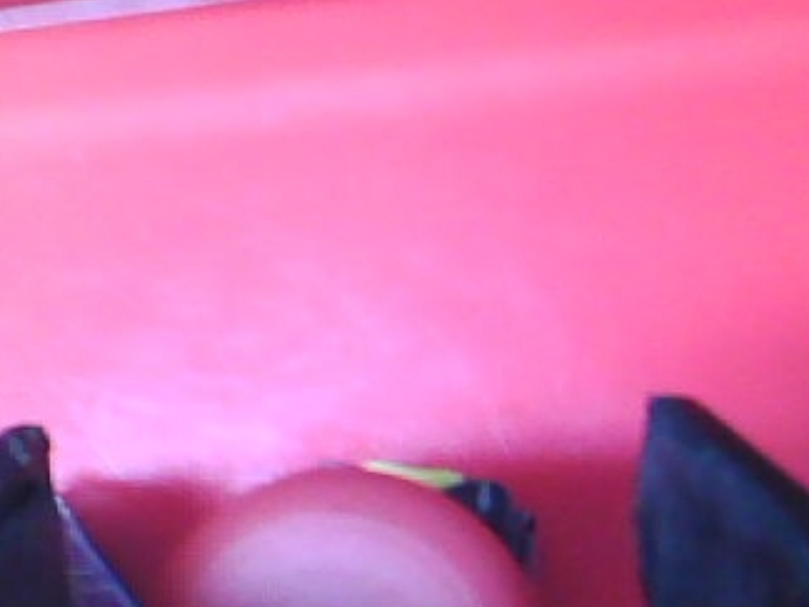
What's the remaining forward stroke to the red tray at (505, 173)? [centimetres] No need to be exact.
9 cm

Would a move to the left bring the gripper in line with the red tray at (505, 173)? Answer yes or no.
no

